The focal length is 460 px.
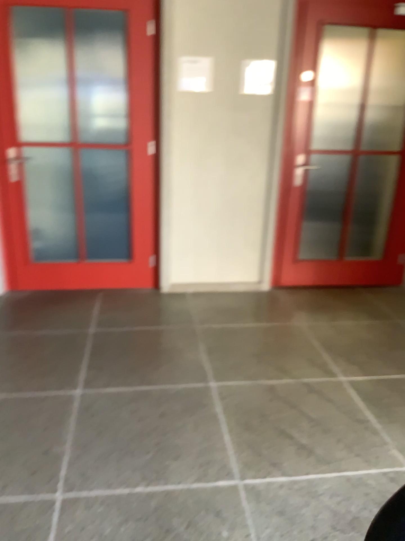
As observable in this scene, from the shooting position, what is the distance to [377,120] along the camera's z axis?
3.44m

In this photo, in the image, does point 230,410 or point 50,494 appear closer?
point 50,494

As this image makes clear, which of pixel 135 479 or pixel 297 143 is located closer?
pixel 135 479

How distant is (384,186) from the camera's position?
405 cm

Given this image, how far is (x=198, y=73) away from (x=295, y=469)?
101 inches

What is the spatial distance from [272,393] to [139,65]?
2328 mm

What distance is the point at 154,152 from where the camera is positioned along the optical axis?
337 centimetres

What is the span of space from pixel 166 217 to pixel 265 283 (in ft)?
3.26

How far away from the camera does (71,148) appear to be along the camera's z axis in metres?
3.28

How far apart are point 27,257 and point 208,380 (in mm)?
1854

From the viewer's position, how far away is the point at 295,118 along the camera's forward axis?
3.42 meters

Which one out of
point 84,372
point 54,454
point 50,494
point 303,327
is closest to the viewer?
point 50,494

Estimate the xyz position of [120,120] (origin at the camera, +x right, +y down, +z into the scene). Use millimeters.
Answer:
(-598, -1066, 3285)

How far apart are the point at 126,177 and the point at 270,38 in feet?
4.58

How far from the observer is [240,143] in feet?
11.0

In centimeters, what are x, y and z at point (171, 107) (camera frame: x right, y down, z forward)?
(-23, -113, 321)

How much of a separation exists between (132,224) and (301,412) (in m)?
1.93

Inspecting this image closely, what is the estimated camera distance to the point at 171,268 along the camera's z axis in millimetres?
3600

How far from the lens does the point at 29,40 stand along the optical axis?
3.75 m

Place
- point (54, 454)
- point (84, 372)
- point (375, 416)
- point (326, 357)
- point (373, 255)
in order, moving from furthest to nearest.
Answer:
point (373, 255) > point (326, 357) > point (84, 372) > point (375, 416) > point (54, 454)

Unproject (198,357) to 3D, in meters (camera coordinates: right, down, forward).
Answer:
(-0.03, 0.52, 2.70)

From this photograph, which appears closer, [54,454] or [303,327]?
[54,454]

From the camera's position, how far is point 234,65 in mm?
3178
